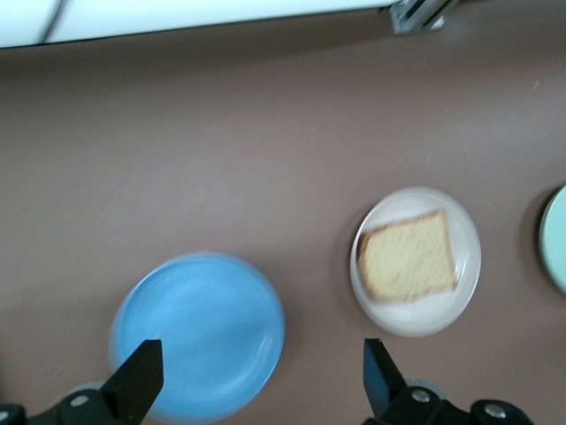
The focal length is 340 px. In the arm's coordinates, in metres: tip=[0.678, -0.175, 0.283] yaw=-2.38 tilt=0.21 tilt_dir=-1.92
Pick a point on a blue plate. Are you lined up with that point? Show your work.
Blue plate: pixel (213, 309)
Going straight down, the gripper lands at: (238, 267)
Offset right in the picture ≈ -0.032 m
Offset up in the picture ≈ -0.052 m
Picture right, in the arm's axes = (cos(yaw), sin(yaw)) = (cos(-2.38), sin(-2.38)) = (-0.724, -0.690)
Picture up, in the arm's axes = (-sin(yaw), cos(yaw)) = (0.690, -0.724)
Move = offset right * picture right + offset up * picture up = -0.032 * (-0.724, -0.690) + (-0.052) * (0.690, -0.724) = (-0.013, 0.060) m
Goal = tip + move = (0.678, -0.175) + (-0.013, 0.060) = (0.665, -0.115) m
Distance to move = sqrt((-0.013)^2 + 0.060^2) = 0.061 m
Lined up (within 0.02 m)? 0.061 >= 0.02, so no
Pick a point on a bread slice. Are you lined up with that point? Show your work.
Bread slice: pixel (405, 263)
Going straight down, the gripper lands at: (238, 267)
Offset right in the picture ≈ 0.228 m
Offset up in the picture ≈ -0.004 m
Picture right, in the arm's axes = (cos(yaw), sin(yaw)) = (cos(-2.38), sin(-2.38)) = (-0.724, -0.690)
Picture up, in the arm's axes = (-sin(yaw), cos(yaw)) = (0.690, -0.724)
Move = offset right * picture right + offset up * picture up = 0.228 * (-0.724, -0.690) + (-0.004) * (0.690, -0.724) = (-0.168, -0.154) m
Goal = tip + move = (0.678, -0.175) + (-0.168, -0.154) = (0.510, -0.329) m
Distance to move = sqrt((-0.168)^2 + (-0.154)^2) = 0.228 m
Lined up (within 0.02 m)? 0.228 >= 0.02, so no
